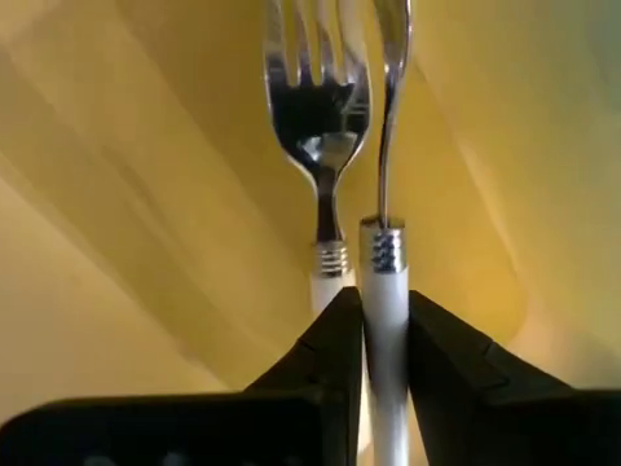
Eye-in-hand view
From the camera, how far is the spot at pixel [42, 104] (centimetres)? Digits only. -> 10.8
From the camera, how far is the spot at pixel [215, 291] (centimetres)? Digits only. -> 13.4
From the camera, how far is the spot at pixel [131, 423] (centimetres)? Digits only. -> 3.5
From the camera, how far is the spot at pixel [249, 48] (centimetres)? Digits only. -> 10.9
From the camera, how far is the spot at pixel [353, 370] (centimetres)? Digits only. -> 6.7
